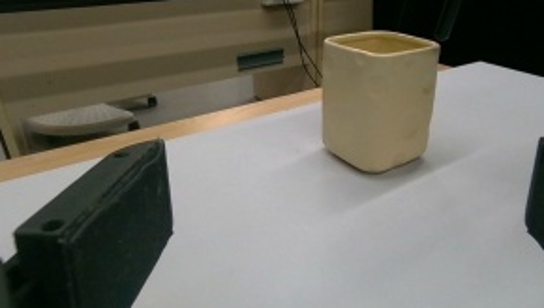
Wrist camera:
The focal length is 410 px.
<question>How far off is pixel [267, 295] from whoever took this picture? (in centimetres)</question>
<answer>24.5 cm</answer>
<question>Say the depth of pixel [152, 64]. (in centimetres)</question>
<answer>145.5 cm</answer>
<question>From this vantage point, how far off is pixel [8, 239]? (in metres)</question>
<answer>0.305 m</answer>
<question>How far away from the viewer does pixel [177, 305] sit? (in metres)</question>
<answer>0.243 m</answer>
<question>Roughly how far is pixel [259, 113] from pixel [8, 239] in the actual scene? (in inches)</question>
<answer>12.6 in</answer>
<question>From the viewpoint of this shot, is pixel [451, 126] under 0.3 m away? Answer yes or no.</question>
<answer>No</answer>
